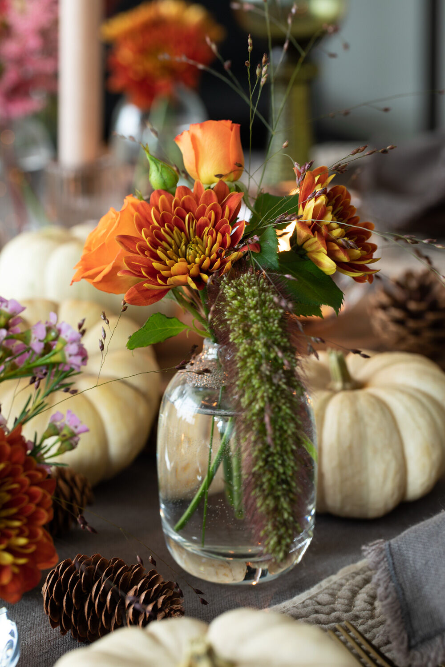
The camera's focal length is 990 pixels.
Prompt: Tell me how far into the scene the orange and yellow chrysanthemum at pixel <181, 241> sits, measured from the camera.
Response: around 414 mm

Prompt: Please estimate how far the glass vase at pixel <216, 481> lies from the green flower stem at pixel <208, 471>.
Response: around 6 mm

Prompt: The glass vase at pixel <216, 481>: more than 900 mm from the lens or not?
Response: no

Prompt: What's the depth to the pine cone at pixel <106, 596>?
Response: around 431 mm

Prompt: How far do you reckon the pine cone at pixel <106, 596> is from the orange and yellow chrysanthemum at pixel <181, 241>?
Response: around 158 mm

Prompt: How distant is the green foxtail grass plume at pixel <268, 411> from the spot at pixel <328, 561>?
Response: around 133 mm

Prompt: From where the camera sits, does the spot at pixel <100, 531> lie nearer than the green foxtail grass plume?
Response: no

